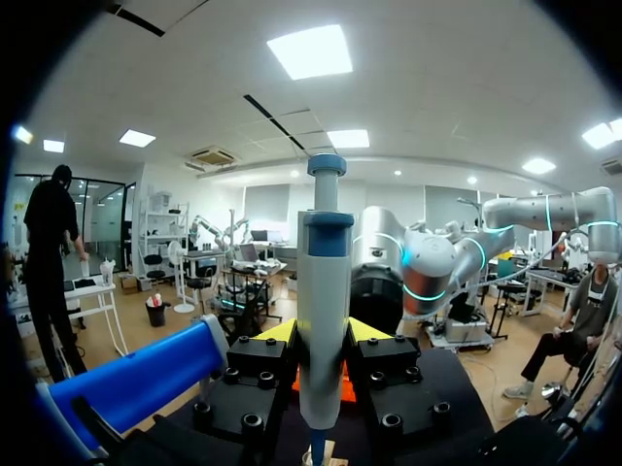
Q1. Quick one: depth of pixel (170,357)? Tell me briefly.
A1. Depth: 0.16 m.

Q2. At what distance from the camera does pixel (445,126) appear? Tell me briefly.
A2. 2.01 m or so.

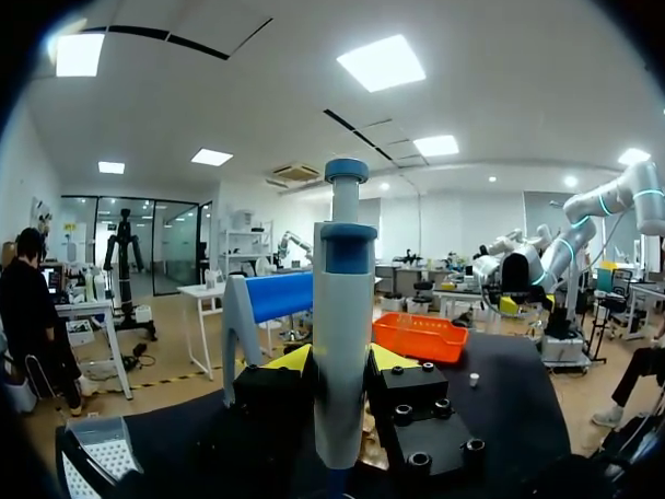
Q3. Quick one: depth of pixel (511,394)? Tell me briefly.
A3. Depth: 0.32 m.

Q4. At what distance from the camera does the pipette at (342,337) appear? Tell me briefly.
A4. 0.07 m or so.

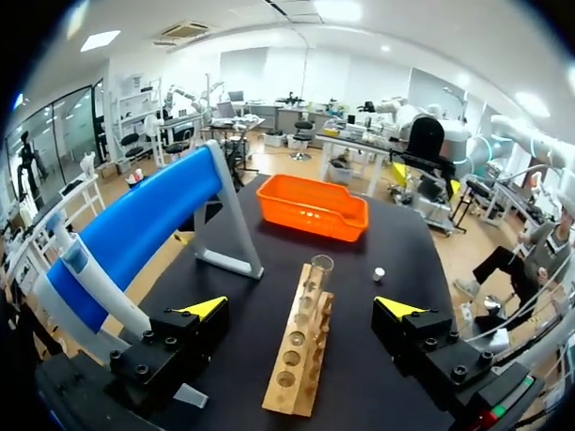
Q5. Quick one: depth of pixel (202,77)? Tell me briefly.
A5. Depth: 4.50 m.

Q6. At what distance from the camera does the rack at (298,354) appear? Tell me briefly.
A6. 0.21 m or so.

